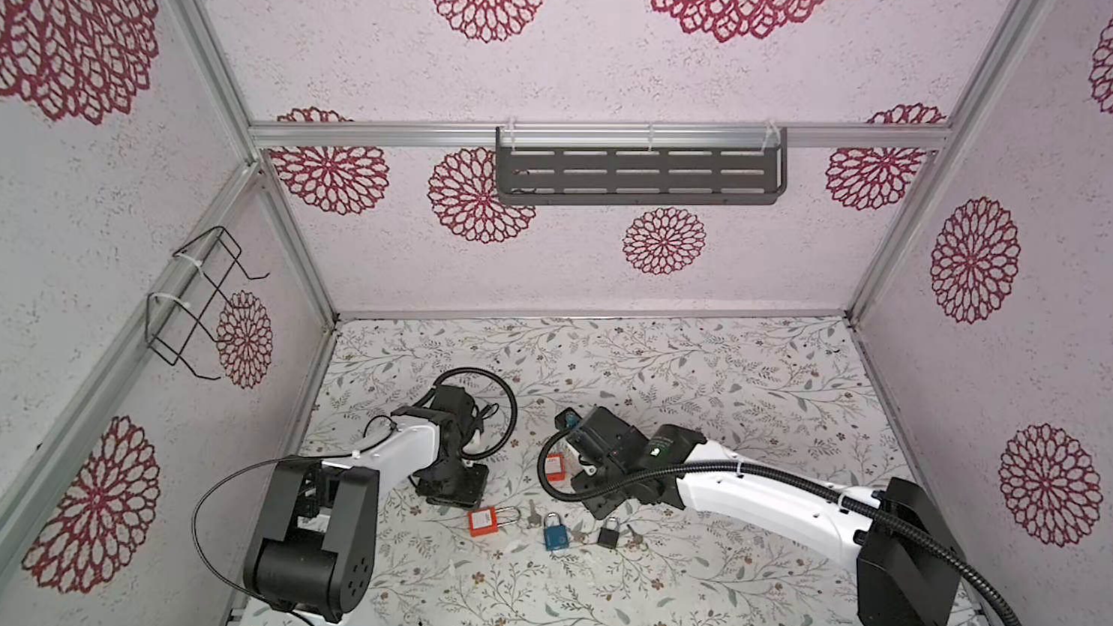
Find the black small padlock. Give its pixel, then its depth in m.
(610, 539), 0.915 m
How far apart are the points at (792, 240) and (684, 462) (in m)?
0.75
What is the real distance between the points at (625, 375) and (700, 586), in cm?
42.9
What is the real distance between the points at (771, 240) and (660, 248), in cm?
22.7
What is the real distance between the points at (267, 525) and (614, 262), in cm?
86.4
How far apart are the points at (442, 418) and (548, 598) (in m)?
0.35
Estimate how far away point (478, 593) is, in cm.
86.2
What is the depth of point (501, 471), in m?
0.99
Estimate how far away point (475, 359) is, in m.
1.16
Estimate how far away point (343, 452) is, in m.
0.56
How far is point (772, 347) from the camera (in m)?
1.19
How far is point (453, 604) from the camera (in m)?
0.85
